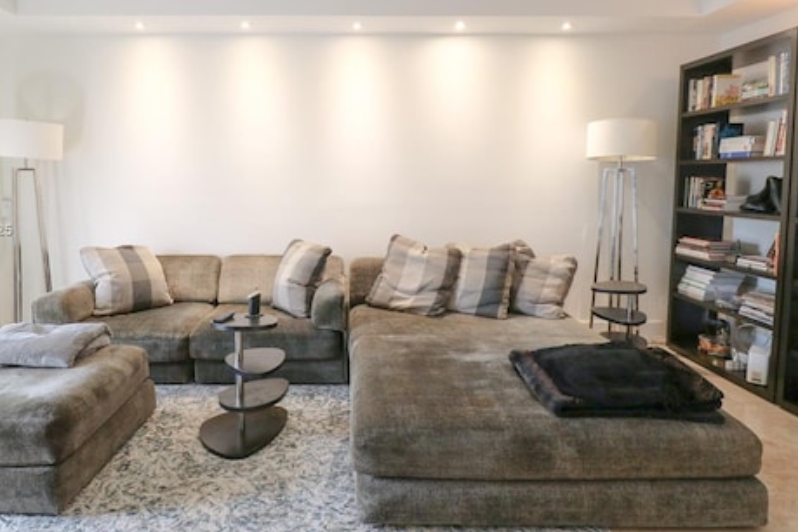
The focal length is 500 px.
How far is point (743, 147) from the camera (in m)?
3.217
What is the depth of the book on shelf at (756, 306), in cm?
305.9
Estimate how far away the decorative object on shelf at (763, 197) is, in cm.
302.7
